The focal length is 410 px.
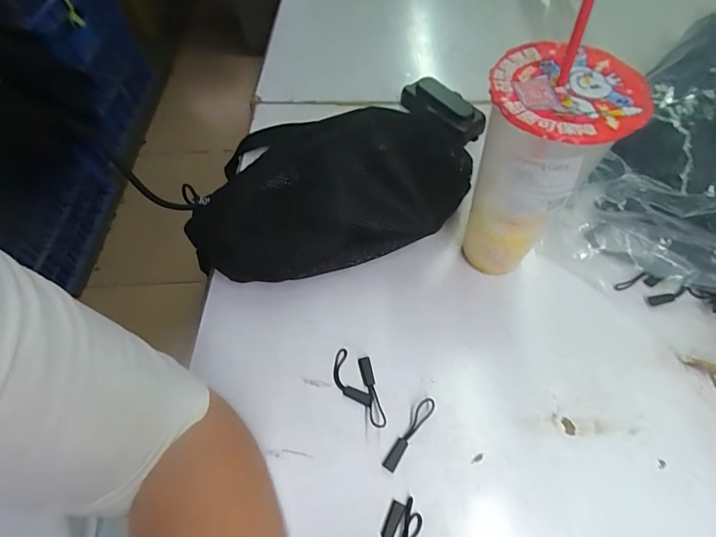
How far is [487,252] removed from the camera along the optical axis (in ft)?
1.14

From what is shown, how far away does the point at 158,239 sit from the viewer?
4.793 feet

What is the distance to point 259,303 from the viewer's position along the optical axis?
367mm

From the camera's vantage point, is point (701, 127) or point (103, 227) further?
point (103, 227)

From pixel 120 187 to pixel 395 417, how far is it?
141.2 cm

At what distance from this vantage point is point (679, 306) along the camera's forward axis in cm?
35.5

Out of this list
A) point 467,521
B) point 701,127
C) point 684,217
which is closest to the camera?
point 467,521

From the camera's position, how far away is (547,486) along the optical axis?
11.43 inches

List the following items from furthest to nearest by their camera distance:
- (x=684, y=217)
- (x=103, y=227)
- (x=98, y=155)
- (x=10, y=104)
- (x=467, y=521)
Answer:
1. (x=103, y=227)
2. (x=98, y=155)
3. (x=10, y=104)
4. (x=684, y=217)
5. (x=467, y=521)

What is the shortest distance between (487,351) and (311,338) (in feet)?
0.49

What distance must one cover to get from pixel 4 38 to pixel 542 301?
1.13 m

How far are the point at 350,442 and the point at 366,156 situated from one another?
0.24 metres

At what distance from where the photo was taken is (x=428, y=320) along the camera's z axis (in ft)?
1.14

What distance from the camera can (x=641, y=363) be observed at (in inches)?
13.09

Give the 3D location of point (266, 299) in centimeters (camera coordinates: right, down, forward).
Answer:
(-8.3, 2.9, 36.9)

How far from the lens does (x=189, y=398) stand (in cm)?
23.0

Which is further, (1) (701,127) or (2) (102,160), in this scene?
(2) (102,160)

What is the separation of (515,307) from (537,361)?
0.159ft

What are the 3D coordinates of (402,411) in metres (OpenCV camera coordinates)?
(0.034, 0.111, 0.315)

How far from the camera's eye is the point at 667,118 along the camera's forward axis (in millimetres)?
368

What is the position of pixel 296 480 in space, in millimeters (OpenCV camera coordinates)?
(-45, 155, 296)

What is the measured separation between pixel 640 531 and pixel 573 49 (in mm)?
312

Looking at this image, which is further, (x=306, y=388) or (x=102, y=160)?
(x=102, y=160)
